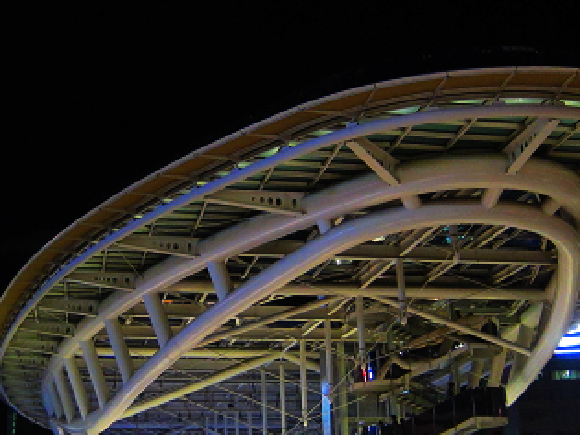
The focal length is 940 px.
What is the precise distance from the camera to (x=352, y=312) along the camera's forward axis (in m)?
34.9

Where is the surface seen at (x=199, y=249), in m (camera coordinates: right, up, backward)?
(-2.47, -0.88, -25.49)

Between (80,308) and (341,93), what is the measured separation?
16.6m

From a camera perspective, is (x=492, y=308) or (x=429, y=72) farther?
(x=492, y=308)

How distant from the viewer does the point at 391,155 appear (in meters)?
21.3

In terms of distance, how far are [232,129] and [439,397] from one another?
23.3 meters

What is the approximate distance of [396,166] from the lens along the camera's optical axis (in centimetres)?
2138

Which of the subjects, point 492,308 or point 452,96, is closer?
point 452,96

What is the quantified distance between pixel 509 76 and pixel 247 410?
47.0 metres

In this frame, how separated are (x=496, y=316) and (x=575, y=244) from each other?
12120 mm

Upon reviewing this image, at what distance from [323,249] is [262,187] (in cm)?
212

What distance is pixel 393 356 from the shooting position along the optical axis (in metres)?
32.4

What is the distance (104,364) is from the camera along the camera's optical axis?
45.3 metres

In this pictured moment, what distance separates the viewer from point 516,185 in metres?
21.3

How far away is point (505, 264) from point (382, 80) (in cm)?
1264

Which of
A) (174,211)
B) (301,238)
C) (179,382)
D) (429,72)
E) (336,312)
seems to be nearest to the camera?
(429,72)

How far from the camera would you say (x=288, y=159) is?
19569 mm

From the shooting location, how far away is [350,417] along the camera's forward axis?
1456 inches

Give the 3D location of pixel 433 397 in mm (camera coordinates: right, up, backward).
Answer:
(6061, -7601, -39910)

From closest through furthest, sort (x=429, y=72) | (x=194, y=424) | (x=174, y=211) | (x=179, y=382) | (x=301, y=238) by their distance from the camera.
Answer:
(x=429, y=72) → (x=174, y=211) → (x=301, y=238) → (x=179, y=382) → (x=194, y=424)

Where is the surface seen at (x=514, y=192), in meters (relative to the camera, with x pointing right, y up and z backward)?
(5.83, 0.64, -24.82)

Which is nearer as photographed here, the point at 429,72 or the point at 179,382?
the point at 429,72

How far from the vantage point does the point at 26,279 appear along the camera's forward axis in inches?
1191
